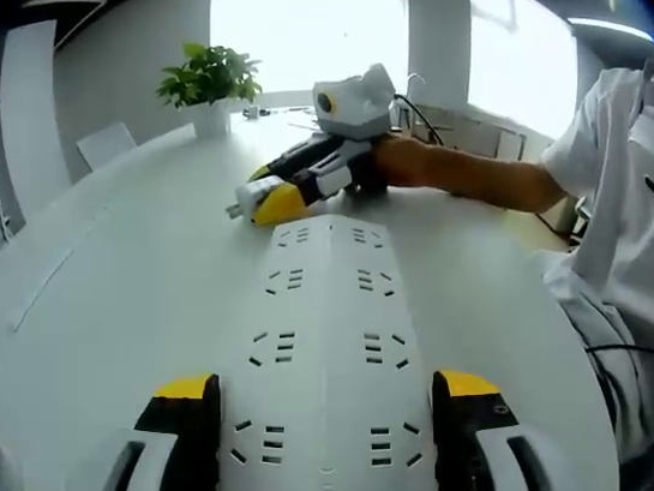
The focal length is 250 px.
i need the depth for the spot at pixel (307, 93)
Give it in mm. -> I'd say 1946mm.
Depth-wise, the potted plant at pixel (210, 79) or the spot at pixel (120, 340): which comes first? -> Looks like the spot at pixel (120, 340).
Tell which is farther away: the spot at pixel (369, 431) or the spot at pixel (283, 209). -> The spot at pixel (283, 209).
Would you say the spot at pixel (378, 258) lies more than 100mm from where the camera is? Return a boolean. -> True
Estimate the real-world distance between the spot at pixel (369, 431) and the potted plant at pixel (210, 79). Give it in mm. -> Around 881mm, point to point.
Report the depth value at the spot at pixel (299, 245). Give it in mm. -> 172mm, roughly.
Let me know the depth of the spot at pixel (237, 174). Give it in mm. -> About 386mm.
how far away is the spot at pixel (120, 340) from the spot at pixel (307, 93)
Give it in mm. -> 2300mm
